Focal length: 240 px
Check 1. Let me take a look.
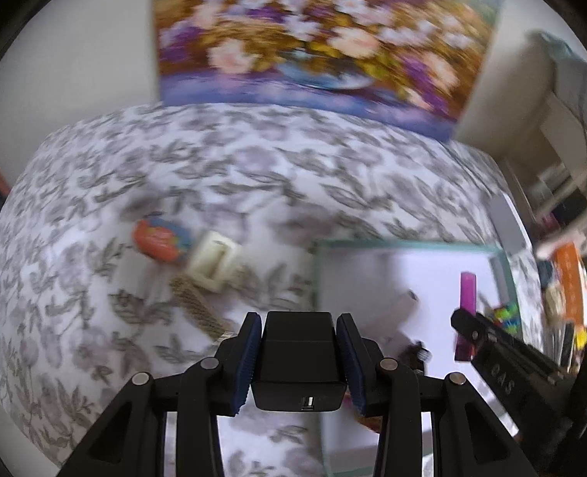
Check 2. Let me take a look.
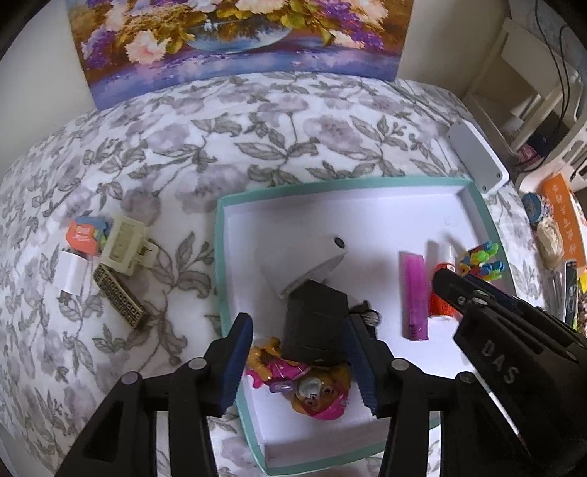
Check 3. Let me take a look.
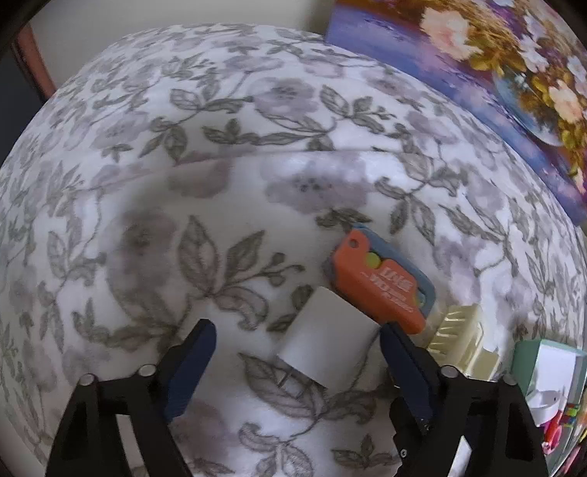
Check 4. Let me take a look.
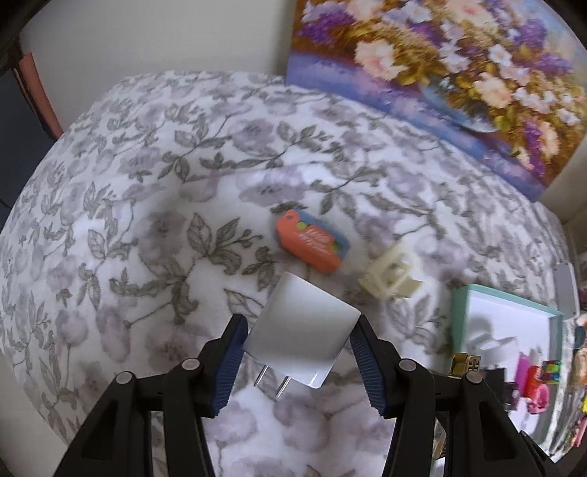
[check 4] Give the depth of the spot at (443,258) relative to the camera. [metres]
0.236 metres
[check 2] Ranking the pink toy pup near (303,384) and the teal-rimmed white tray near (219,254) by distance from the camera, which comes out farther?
The teal-rimmed white tray
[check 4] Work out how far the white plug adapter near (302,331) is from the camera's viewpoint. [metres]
0.093 metres
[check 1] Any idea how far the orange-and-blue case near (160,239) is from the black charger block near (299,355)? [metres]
0.197 metres
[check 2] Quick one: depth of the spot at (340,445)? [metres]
0.139 metres
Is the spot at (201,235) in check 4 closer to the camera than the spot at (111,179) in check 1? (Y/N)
Y
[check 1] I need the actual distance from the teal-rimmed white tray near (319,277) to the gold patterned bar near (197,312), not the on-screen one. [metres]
0.119 metres
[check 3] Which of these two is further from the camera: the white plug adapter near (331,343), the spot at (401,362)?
The white plug adapter near (331,343)
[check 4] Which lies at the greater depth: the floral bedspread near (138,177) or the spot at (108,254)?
The floral bedspread near (138,177)
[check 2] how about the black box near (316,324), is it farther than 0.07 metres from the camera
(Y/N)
Y
